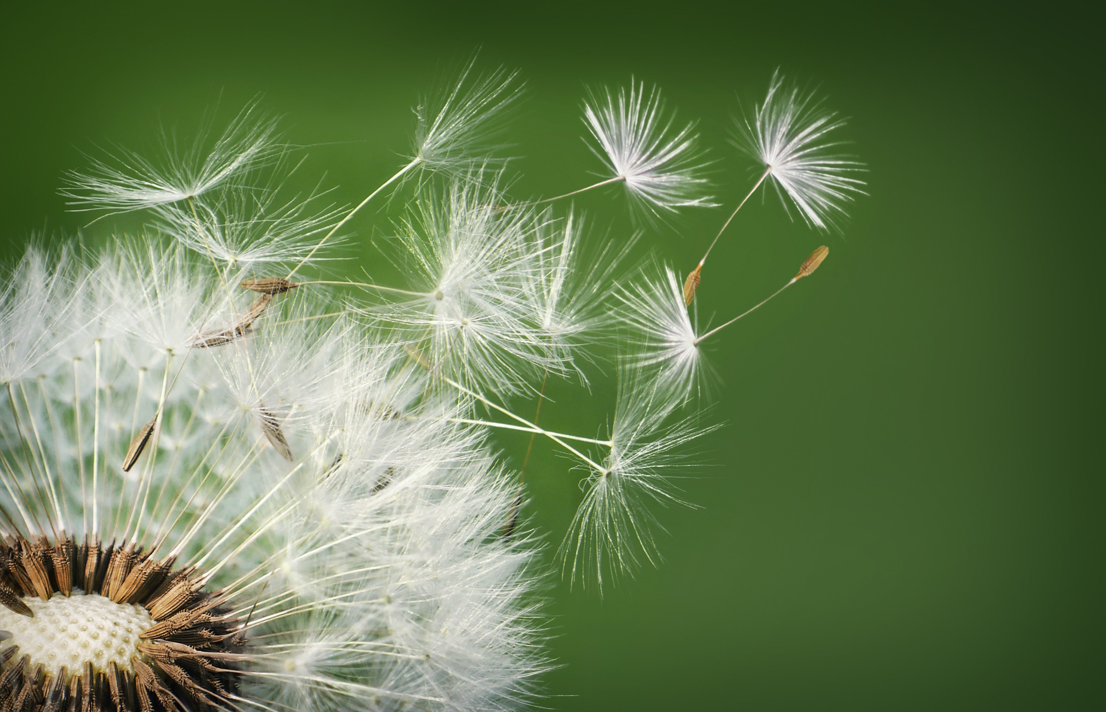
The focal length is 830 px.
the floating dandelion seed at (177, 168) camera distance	44 millimeters
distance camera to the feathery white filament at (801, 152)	46 millimeters
